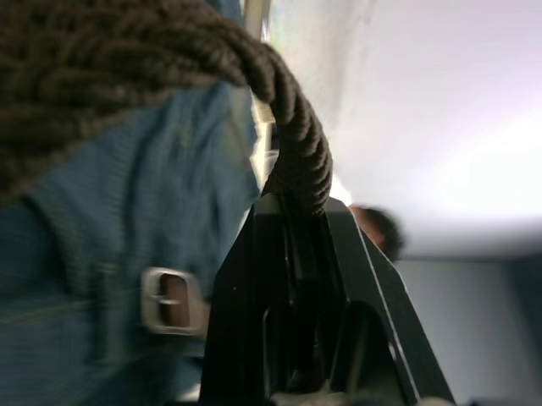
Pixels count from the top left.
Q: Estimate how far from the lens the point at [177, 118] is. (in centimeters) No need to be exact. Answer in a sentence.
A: The depth of the point at [177, 118] is 25 centimeters.
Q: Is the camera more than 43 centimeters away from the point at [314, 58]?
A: yes
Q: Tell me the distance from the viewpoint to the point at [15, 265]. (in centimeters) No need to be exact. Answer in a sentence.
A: Seen from the camera, the point at [15, 265] lies at a depth of 12 centimeters.
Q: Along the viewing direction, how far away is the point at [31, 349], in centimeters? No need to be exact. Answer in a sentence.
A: The z-distance from the camera to the point at [31, 349] is 12 centimeters.
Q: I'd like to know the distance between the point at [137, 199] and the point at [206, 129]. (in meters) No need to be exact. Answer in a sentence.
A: The segment joining the point at [137, 199] and the point at [206, 129] has a length of 0.12 meters.
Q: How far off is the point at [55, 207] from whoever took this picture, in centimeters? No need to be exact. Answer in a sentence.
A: The distance from the camera to the point at [55, 207] is 14 centimeters.
